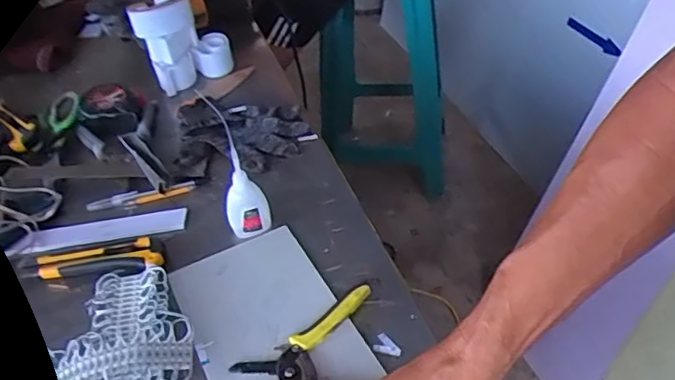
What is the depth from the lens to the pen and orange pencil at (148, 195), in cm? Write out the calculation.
Edges: (86, 208), (196, 186)
True span across the line of sight ≈ 13.6 cm
Apparent span = sqrt((196 - 86)^2 + (208 - 186)^2) = 112 px
Focal length ≈ 590 px
Depth = focal length * true span / apparent span = 590 * 13.6 / 112 = 71.6 cm
